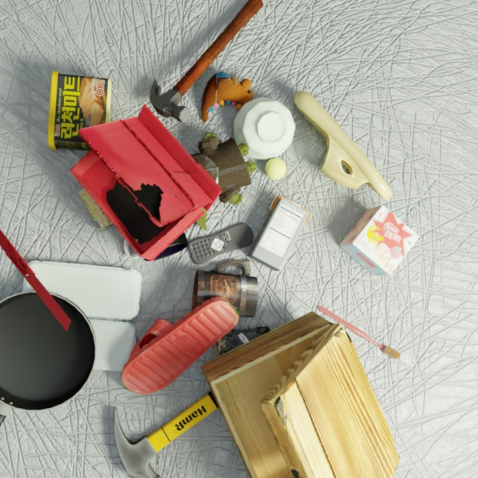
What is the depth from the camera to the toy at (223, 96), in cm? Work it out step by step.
Edge pixels: (203, 97), (253, 97)
Physical size parallel to the image plane ≈ 9.4 cm
Size in pixels = 253 − 203 = 50 px
Focal length ≈ 610 px
Distance = focal length × physical size / size in pixels = 610 × 9.4 / 50 = 114.7 cm
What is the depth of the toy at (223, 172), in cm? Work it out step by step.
Edge pixels: (206, 133), (206, 229)
Physical size parallel to the image plane ≈ 17.2 cm
Size in pixels = 229 − 133 = 96 px
Distance = focal length × physical size / size in pixels = 610 × 17.2 / 96 = 109.3 cm
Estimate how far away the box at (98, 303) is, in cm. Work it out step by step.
Edge pixels: (36, 275), (141, 276)
Physical size parallel to the image plane ≈ 18.6 cm
Size in pixels = √((141 − 36)² + (276 − 275)²) = 105 px
Distance = focal length × physical size / size in pixels = 610 × 18.6 / 105 = 108.1 cm
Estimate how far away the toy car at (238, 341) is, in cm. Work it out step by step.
Edge pixels: (214, 352), (268, 326)
Physical size parallel to the image plane ≈ 10.7 cm
Size in pixels = √((268 − 214)² + (352 − 326)²) = 60 px
Distance = focal length × physical size / size in pixels = 610 × 10.7 / 60 = 108.8 cm
